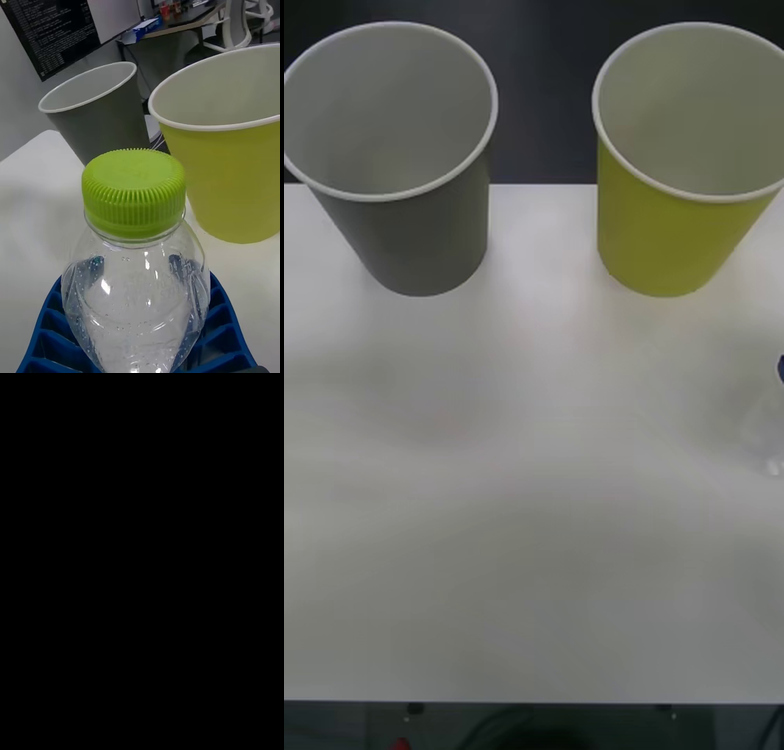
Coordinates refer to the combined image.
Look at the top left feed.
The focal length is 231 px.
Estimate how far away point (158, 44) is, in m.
2.68
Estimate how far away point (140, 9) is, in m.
2.13
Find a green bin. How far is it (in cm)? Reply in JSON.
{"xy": [234, 174], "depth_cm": 25.3}
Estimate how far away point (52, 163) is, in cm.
76.7
